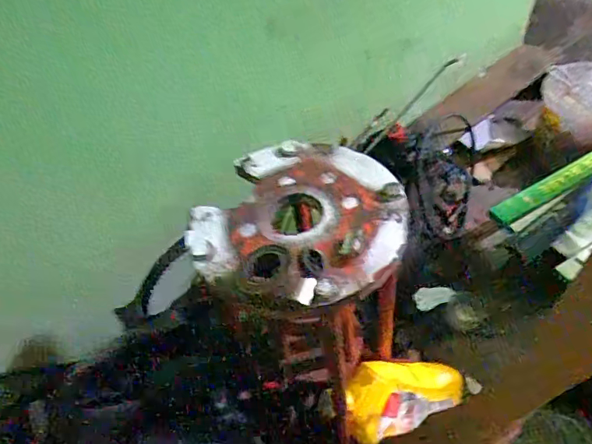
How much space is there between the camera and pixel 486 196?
1.118m

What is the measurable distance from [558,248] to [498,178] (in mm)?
337

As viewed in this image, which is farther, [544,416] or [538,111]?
[538,111]

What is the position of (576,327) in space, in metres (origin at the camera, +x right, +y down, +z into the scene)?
(0.468, 0.176, 0.793)

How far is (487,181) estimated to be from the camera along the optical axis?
1.118 m

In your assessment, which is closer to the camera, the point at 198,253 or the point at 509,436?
the point at 198,253

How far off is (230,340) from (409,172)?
57.5 centimetres

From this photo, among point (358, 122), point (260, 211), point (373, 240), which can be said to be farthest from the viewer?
point (358, 122)

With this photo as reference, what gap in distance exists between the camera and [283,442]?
0.622 meters

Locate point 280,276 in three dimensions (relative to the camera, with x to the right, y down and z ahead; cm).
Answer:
(-1.2, 4.5, 39.0)

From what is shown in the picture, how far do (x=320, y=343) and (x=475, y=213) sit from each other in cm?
61.5

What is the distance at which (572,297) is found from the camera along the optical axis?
798 mm

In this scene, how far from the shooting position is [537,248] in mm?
835

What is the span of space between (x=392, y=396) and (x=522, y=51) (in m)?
0.981

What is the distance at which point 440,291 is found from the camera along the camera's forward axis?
0.908m

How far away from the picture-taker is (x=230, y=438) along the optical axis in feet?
2.012

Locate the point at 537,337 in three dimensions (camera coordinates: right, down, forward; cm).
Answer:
(41.0, 19.6, 80.8)

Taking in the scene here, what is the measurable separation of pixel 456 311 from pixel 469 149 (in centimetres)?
39.7

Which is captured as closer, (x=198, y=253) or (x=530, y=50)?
(x=198, y=253)

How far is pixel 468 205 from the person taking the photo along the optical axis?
3.539ft

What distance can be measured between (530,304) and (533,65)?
718 millimetres

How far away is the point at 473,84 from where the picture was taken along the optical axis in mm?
1162

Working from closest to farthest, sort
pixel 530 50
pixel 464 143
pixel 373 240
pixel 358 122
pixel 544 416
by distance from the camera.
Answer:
1. pixel 373 240
2. pixel 544 416
3. pixel 358 122
4. pixel 464 143
5. pixel 530 50
